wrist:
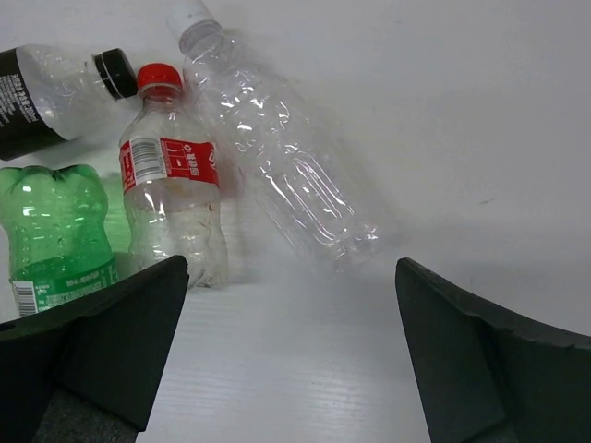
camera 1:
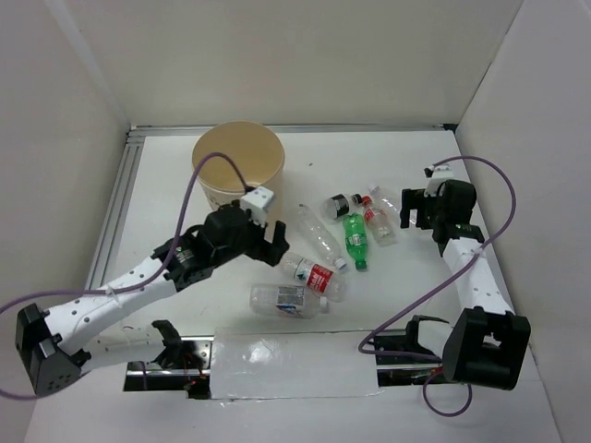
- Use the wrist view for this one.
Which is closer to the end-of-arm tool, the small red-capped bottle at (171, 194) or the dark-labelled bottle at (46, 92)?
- It would be the small red-capped bottle.
